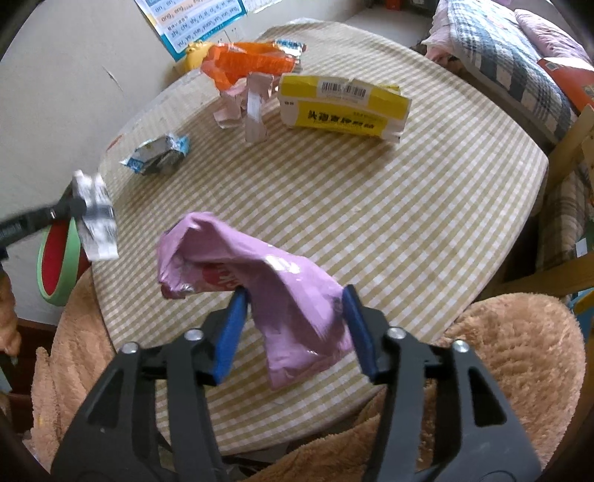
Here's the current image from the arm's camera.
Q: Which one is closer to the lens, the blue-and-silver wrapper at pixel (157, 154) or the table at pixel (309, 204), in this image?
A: The table
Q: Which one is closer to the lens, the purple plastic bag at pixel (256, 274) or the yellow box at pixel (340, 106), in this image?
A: The purple plastic bag
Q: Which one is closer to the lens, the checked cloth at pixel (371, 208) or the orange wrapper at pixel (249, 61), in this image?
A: The checked cloth
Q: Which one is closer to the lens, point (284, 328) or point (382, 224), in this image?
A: Point (284, 328)
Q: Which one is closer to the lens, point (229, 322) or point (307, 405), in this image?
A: Point (229, 322)
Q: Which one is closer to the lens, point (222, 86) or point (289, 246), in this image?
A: Point (289, 246)
